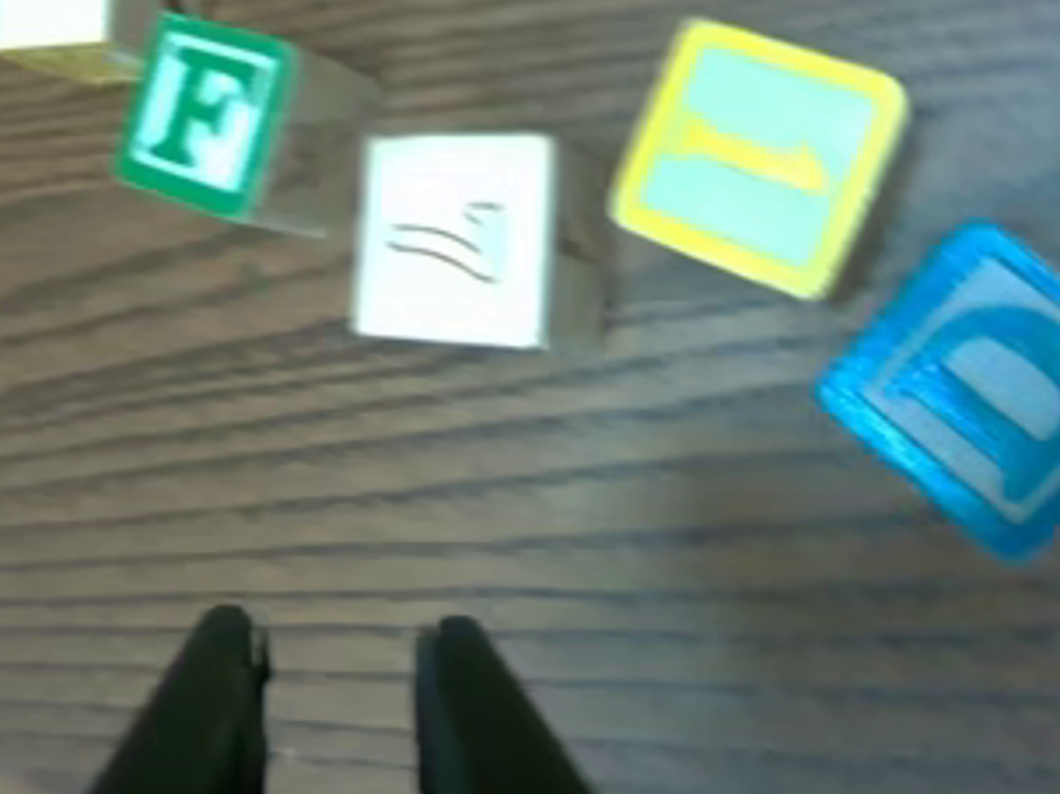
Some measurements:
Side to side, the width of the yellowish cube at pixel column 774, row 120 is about 3.0 centimetres.
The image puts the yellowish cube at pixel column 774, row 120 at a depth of 14.4 centimetres.
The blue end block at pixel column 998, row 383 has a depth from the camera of 13.1 centimetres.
